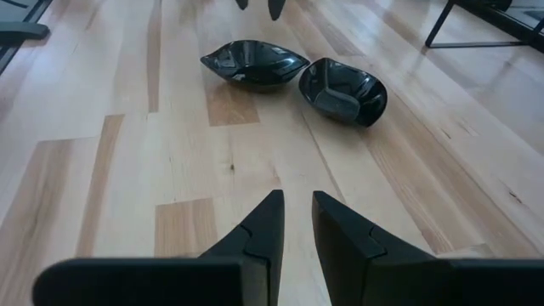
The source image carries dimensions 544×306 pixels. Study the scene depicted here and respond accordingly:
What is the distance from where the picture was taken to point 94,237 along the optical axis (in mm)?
168

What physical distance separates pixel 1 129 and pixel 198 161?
0.159 m

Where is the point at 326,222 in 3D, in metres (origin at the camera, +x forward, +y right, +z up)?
(0.084, 0.017, -0.021)

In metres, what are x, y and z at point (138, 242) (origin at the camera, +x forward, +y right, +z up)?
(0.169, -0.083, -0.054)

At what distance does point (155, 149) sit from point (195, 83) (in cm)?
9.6

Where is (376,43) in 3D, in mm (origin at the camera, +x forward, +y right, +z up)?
(400, 151, 162)

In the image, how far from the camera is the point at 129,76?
0.281m

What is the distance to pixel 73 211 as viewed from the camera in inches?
6.99

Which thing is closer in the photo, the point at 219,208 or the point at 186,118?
the point at 219,208

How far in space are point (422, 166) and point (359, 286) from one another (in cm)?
20.8

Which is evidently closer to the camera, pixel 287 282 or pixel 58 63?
pixel 287 282

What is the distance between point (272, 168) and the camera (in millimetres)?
219

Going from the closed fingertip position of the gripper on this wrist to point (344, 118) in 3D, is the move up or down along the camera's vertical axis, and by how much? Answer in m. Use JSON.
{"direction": "up", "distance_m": 0.052}

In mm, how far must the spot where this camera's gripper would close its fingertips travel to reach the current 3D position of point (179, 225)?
104

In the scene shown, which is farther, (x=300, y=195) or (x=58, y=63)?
(x=58, y=63)

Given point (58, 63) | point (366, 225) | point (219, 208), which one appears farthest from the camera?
point (58, 63)

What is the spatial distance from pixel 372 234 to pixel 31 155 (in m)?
0.246

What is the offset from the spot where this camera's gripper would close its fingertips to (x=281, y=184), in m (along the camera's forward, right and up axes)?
(0.100, -0.004, -0.005)

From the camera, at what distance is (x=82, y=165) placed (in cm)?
20.2

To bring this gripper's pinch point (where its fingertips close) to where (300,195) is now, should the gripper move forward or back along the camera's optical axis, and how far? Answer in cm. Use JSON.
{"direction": "forward", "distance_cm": 9.5}

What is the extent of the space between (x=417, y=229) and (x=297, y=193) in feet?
0.293

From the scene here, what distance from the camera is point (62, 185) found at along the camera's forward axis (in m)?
0.189

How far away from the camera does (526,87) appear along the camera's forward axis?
0.357 meters

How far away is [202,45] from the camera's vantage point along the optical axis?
1.116 feet

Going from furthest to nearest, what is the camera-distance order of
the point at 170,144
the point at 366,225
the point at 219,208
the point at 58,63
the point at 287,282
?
1. the point at 58,63
2. the point at 170,144
3. the point at 219,208
4. the point at 287,282
5. the point at 366,225

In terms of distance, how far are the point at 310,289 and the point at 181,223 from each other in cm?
9.1

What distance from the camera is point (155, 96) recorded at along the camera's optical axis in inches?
10.42
